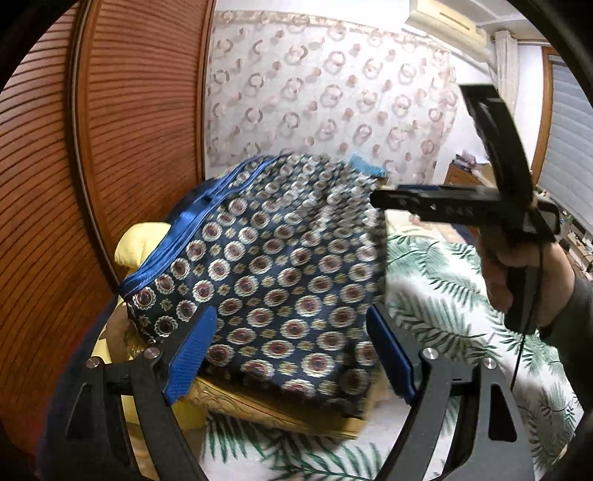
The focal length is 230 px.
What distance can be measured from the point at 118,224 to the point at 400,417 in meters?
0.73

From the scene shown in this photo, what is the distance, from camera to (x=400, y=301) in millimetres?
218

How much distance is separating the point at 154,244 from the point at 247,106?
1.80 meters

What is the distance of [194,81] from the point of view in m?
0.76

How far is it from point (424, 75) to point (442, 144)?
0.67 meters

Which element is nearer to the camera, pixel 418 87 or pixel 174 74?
pixel 174 74

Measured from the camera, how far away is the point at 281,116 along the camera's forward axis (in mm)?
1688

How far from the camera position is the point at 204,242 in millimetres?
175

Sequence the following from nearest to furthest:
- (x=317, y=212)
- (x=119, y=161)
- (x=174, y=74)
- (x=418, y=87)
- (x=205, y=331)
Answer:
(x=205, y=331)
(x=317, y=212)
(x=119, y=161)
(x=174, y=74)
(x=418, y=87)

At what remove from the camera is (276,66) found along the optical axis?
142.9 centimetres

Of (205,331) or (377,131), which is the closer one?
(205,331)

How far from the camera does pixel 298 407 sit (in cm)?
10.6

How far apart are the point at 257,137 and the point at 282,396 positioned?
6.598ft

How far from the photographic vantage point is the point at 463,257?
0.989 feet

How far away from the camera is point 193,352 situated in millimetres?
78

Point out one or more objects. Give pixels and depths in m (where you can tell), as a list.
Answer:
- blue waistband (174, 255)
- dark patterned garment (282, 266): 0.183 m

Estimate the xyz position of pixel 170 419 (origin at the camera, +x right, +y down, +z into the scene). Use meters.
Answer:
(-0.030, 0.043, 0.040)

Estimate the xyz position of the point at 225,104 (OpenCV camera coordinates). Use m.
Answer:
(-0.562, -1.251, 1.638)
